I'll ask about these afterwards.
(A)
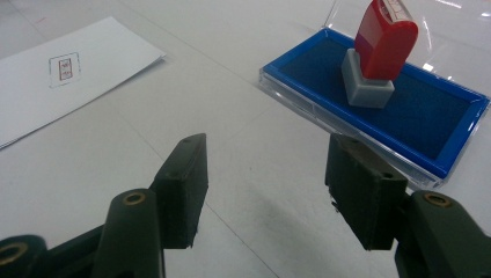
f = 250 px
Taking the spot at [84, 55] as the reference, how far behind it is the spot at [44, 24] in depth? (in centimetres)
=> 3.9 centimetres
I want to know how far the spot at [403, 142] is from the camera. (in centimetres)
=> 15.1 centimetres
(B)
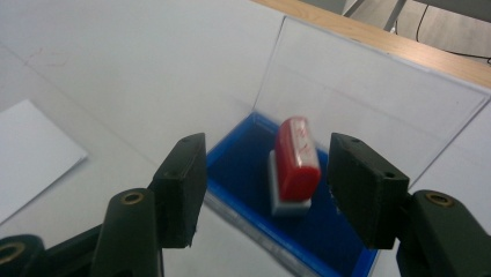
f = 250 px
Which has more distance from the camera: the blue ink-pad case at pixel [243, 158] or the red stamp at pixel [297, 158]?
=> the blue ink-pad case
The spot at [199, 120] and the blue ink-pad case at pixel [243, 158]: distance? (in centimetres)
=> 6.8 centimetres
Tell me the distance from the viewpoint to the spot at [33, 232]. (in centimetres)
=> 17.1 centimetres
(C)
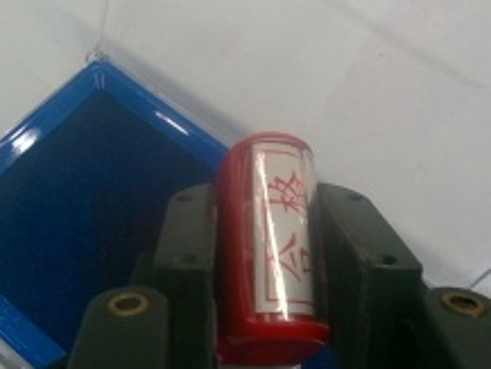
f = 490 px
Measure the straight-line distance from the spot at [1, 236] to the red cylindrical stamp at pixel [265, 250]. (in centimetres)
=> 8.3 centimetres
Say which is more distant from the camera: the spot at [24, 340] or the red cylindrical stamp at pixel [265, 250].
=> the spot at [24, 340]
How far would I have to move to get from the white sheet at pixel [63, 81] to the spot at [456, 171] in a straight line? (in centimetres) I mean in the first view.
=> 29.5 centimetres
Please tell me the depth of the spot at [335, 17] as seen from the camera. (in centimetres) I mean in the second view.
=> 41.2 centimetres
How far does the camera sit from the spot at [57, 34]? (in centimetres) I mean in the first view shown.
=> 25.4 centimetres
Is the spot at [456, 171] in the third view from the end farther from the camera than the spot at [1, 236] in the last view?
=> yes
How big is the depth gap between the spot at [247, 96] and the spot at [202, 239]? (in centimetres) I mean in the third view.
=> 10.1 centimetres
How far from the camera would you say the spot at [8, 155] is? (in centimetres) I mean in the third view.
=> 14.2 centimetres
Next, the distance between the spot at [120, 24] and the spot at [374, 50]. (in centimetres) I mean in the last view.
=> 10.2 centimetres
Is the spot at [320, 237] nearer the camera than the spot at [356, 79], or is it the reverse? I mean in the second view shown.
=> the spot at [320, 237]
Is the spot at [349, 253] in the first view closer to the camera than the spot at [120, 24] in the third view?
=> yes
